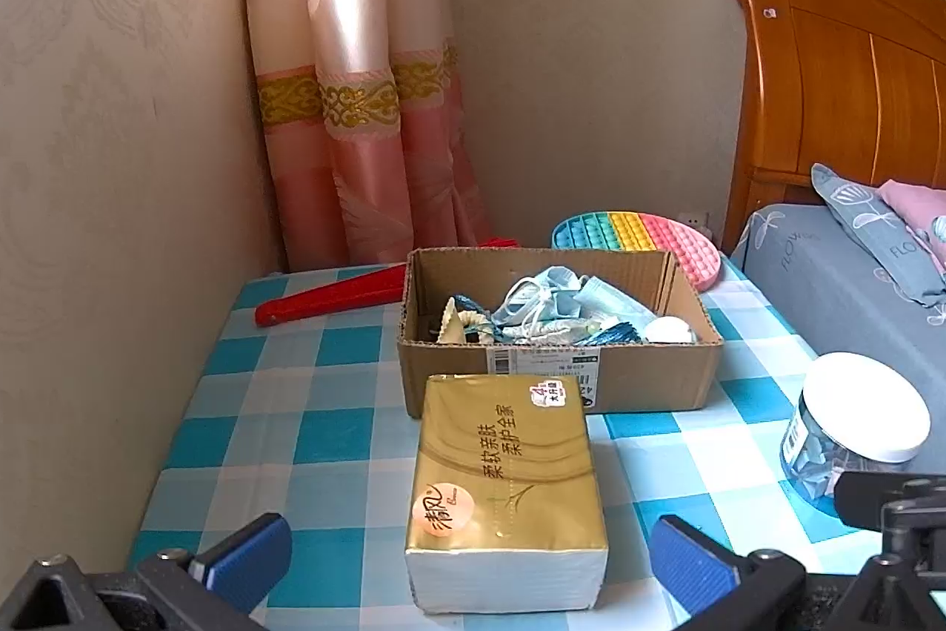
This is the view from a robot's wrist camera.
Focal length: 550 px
- Give me the depth of the cardboard box at 644,377. I need it in inches. Return JSON.
- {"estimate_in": 14.5}
- How wide must the gripper open to fit around the gold tissue pack (inches)? Return JSON.
- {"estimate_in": 3.6}
- need distance the blue checked cloth at 298,423 to the white-lidded jar at 861,417
I need it in inches. Return JSON.
- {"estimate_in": 15.3}
